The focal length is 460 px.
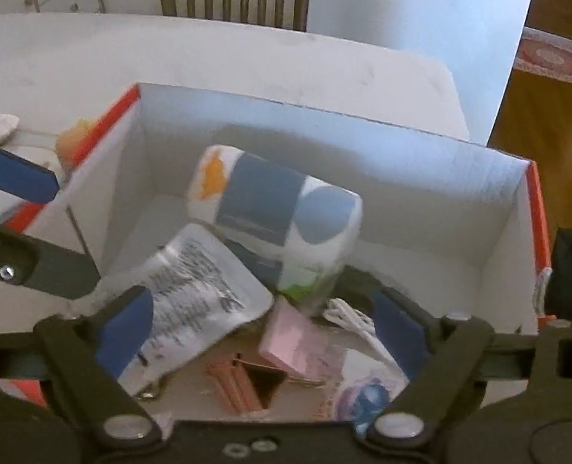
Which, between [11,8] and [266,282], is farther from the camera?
[11,8]

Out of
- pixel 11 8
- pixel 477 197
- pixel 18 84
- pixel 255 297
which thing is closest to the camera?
pixel 255 297

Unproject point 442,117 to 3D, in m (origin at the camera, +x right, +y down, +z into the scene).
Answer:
(0.171, -0.122, 0.469)

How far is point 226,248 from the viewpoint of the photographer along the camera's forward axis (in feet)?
0.894

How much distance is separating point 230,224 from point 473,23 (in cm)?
113.2

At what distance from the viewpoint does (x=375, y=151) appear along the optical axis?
0.290 meters

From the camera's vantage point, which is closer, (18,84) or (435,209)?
(435,209)

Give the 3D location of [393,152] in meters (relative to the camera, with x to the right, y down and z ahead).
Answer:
(0.069, -0.050, 0.287)

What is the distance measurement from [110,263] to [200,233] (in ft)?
0.307

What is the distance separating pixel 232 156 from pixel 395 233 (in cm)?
13.8

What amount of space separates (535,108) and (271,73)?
5.902 feet

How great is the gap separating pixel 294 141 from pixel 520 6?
3.554ft

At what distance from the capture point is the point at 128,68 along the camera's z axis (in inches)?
20.51

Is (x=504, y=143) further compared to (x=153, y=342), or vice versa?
(x=504, y=143)

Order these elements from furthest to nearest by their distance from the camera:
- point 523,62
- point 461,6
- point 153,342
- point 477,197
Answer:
point 523,62 > point 461,6 > point 477,197 > point 153,342

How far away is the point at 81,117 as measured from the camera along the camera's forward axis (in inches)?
17.85

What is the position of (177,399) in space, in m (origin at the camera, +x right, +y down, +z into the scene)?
(-0.064, 0.103, 0.262)

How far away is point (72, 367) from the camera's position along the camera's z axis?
74 millimetres

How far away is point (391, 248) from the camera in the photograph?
0.347 meters

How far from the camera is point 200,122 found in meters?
0.311

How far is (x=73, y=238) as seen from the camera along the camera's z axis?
0.883ft

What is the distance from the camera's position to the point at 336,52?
0.553m

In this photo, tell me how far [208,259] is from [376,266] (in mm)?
131
